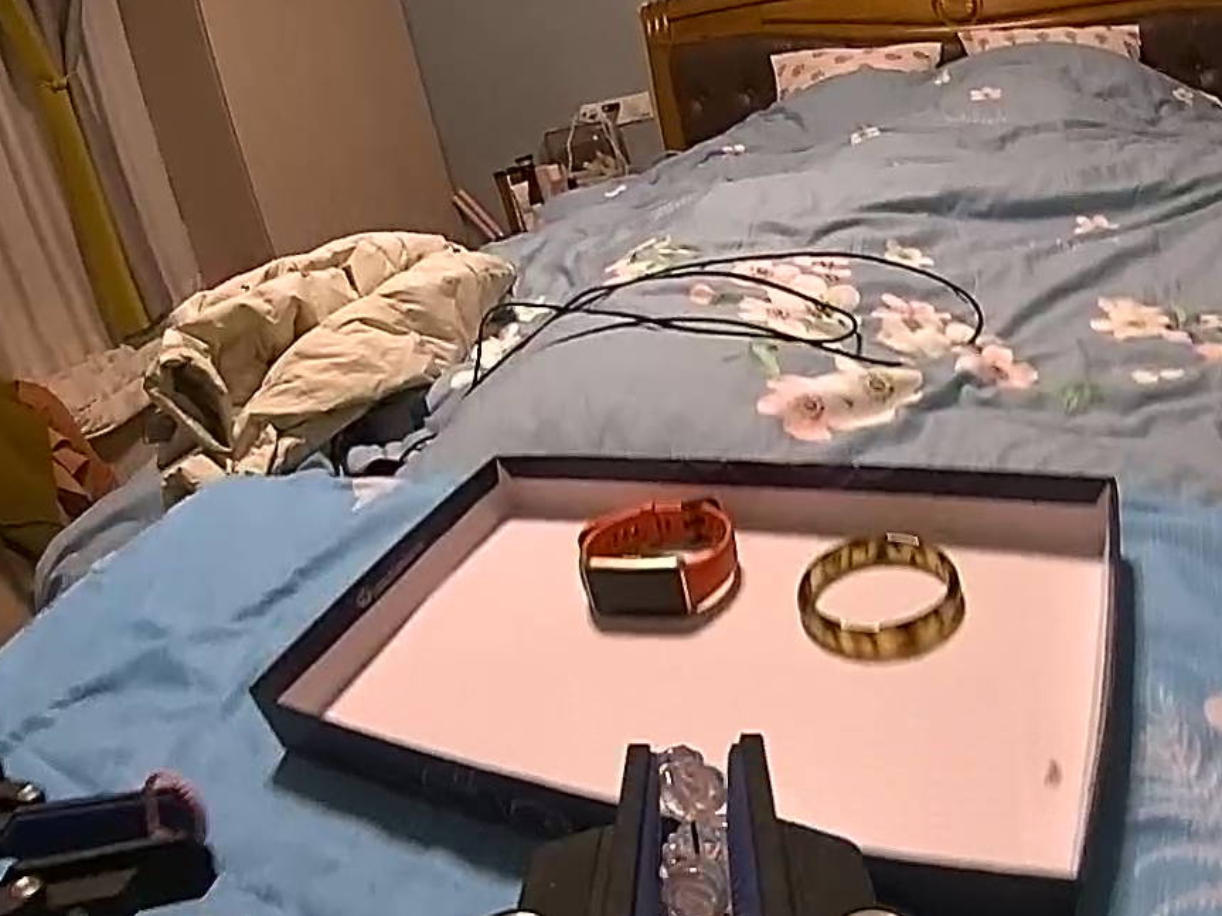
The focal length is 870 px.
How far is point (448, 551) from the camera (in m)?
0.409
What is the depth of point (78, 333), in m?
2.111
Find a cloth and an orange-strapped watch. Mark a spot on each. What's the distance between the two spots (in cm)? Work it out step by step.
Cloth: at (283, 353), depth: about 94.2 cm
Orange-strapped watch: at (693, 569), depth: about 33.5 cm
Offset across the image: about 54.5 cm
Depth offset = 94.2 - 33.5 = 60.7 cm
Straight-line distance = sqrt(offset across the image^2 + depth offset^2) = sqrt(54.5^2 + 60.7^2) = 81.6 cm
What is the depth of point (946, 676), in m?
0.286
